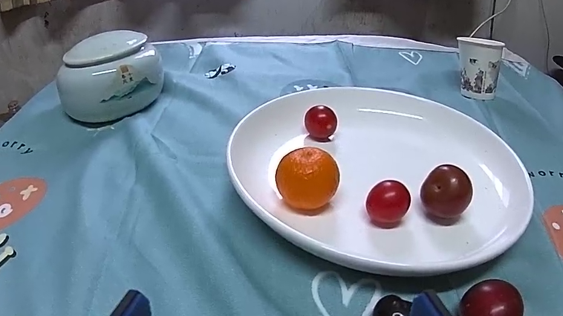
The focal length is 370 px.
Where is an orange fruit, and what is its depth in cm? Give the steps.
Pixel: (308, 173)
Endpoints: (276, 178), (339, 178)
Apparent size = 339 - 276 = 63 px
Actual size ~ 4.5 cm
Distance = focal length * actual size / apparent size = 370 * 4.5 / 63 = 26.4 cm
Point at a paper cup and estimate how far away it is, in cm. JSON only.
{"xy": [479, 52], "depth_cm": 42.4}
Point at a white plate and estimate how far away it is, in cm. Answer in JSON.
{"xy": [388, 135], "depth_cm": 36.2}
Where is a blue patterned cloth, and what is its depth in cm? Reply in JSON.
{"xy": [133, 203], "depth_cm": 28.0}
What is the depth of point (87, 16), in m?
0.966
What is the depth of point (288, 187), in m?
0.257
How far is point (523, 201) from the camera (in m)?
0.244
